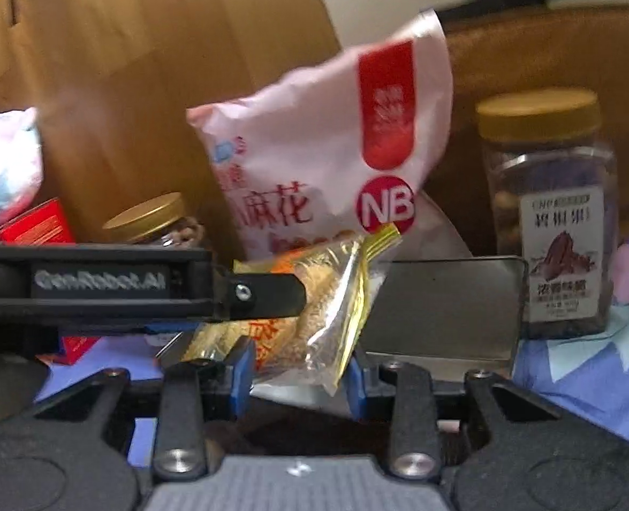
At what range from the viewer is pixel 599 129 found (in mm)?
196

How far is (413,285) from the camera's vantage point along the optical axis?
228 millimetres

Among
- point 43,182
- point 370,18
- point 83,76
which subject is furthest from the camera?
point 43,182

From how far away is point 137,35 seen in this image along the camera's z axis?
0.339 meters

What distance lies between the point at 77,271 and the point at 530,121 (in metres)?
0.239

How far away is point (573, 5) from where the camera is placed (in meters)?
0.226

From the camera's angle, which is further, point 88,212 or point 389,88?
point 88,212

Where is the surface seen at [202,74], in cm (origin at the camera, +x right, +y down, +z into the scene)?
(-10.7, -17.5, 34.8)

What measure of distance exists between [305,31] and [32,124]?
374mm

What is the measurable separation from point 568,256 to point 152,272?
0.241 meters

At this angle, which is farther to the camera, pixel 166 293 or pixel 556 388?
pixel 556 388

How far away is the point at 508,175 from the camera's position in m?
0.226

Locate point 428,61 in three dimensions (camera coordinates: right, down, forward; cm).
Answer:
(8.0, -13.4, 24.6)

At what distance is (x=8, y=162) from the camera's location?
36.9 centimetres

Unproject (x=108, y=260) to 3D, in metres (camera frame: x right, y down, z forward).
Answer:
(-0.053, 0.001, 0.093)

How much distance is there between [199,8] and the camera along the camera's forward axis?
1.030 ft

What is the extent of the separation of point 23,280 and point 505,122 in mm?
253

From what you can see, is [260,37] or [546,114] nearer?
[546,114]

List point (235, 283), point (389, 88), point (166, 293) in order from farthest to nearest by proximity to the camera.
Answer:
point (389, 88) > point (235, 283) > point (166, 293)

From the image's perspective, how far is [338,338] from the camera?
13.5 centimetres

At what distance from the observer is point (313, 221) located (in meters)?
0.295

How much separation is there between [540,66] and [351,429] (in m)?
0.289
